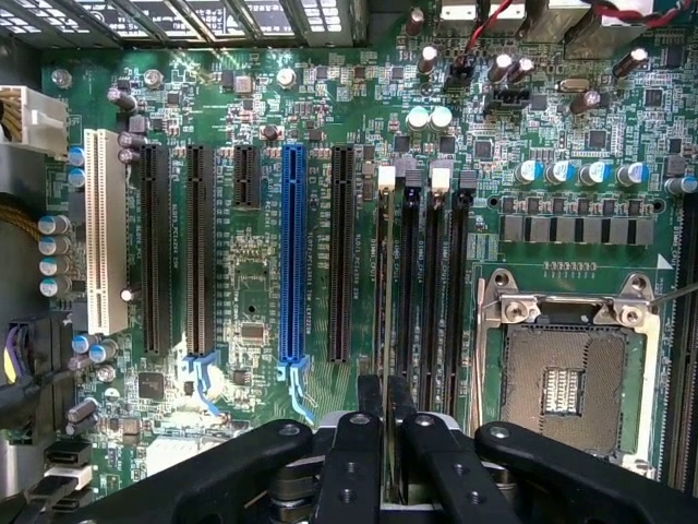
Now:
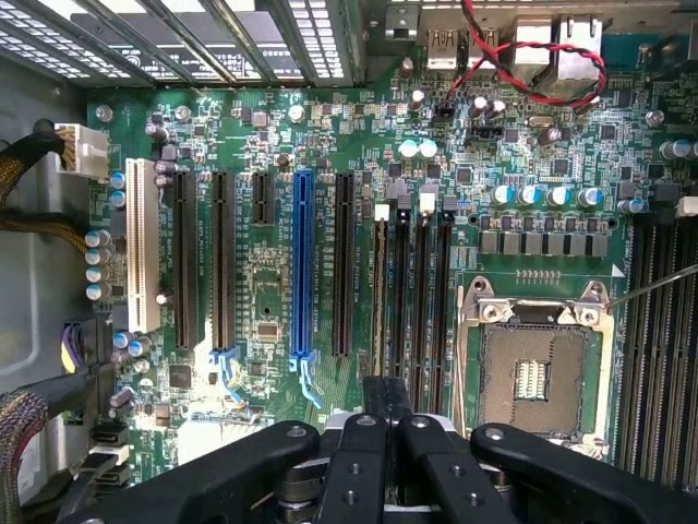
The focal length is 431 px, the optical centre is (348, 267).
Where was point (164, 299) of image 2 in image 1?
[130, 295]
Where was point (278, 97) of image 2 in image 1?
[265, 59]
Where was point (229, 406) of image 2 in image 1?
[208, 421]
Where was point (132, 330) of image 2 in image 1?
[92, 331]
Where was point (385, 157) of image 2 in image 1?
[390, 129]
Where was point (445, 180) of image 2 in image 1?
[461, 156]
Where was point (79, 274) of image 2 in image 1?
[31, 267]
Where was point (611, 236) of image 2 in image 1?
[656, 221]
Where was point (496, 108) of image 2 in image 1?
[523, 68]
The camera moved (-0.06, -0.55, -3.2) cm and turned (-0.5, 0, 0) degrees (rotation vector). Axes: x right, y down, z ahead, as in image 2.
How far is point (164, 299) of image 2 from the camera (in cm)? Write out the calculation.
Match in image 1: (130, 295)
Lens distortion: small
Corrected for the turn = (130, 295) rotated by (0.5, 0, 0) degrees = (130, 291)
Parallax in x = 130 - 164 = -34 px
Pixels from centre = 130 - 348 = -218 px
Depth = (focal length × move right - pixels from centre × move ahead) / parallax = (431 × (-0.06) - (-218) × (-3.2)) / (-34) = (-25.86 - 697.6) / (-34) = -723.46 / (-34) = 21.3 cm
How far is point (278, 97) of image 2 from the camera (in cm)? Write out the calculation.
Match in image 1: (265, 59)
Lens distortion: small
Corrected for the turn = (265, 59) rotated by (0.5, 0, 0) degrees = (265, 54)
Parallax in y = 54 - 97 = -43 px
Pixels from centre = 54 - 267 = -213 px
Depth = (focal length × move down - pixels from centre × move ahead) / parallax = (431 × (-0.55) - (-213) × (-3.2)) / (-43) = (-237.05 - 681.6) / (-43) = -918.65 / (-43) = 21.4 cm
